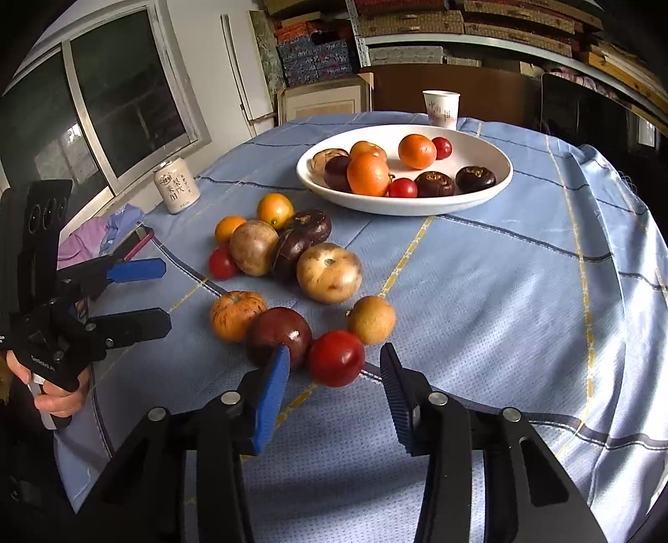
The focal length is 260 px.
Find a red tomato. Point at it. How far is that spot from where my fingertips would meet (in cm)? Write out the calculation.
Where the fingertips would meet: pixel (337, 355), depth ≈ 12.9 cm
Red tomato: pixel (336, 357), depth ≈ 12.5 cm
Forward = object depth - fingertip depth = 12.5 - 12.9 = -0.4 cm
Right of the fingertips ≈ -0.1 cm
Down from the fingertips ≈ 0.0 cm
Straight-line distance = sqrt(forward^2 + right^2 + down^2) = sqrt((-0.4)^2 + (-0.1)^2 + 0.0^2) = 0.4 cm
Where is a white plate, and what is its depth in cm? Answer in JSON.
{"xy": [496, 187], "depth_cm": 18.0}
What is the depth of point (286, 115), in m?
1.339
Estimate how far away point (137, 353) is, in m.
0.172
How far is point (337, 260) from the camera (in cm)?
16.7
